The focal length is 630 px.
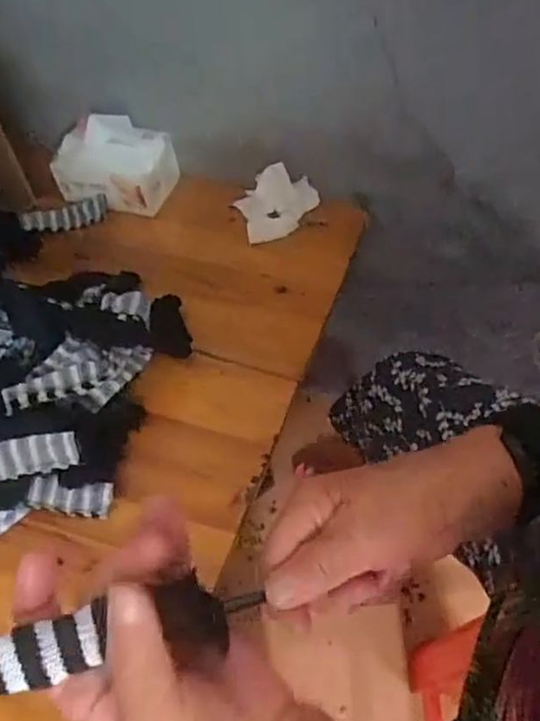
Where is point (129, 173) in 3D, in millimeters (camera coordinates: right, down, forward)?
(-177, -236, 807)

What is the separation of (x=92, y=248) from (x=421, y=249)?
1.334 feet

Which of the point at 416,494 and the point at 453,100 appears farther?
the point at 453,100

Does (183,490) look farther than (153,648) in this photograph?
Yes

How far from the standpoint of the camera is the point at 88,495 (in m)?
0.576

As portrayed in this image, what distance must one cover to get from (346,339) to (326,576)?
0.644m

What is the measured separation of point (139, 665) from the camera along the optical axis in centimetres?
24.6

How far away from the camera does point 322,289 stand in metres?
0.705

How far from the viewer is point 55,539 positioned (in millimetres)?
573

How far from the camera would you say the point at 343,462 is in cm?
105.6

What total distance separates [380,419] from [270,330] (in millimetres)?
154

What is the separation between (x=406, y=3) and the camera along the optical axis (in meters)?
0.512

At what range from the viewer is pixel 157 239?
2.543ft

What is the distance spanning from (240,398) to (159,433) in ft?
0.288

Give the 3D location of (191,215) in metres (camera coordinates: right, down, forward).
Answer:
(-0.098, -0.182, 0.794)

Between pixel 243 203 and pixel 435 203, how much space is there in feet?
0.756

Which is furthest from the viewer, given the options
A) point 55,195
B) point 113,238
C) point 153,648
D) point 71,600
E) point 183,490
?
point 55,195

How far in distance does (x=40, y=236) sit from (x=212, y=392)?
33.1 centimetres

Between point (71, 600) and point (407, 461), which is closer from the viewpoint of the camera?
point (407, 461)

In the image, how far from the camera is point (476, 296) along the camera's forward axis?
0.828 metres

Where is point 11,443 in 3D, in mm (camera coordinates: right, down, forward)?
(-224, 72, 555)

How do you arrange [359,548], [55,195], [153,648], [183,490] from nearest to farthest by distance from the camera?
[153,648] → [359,548] → [183,490] → [55,195]

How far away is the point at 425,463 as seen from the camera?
1.038ft
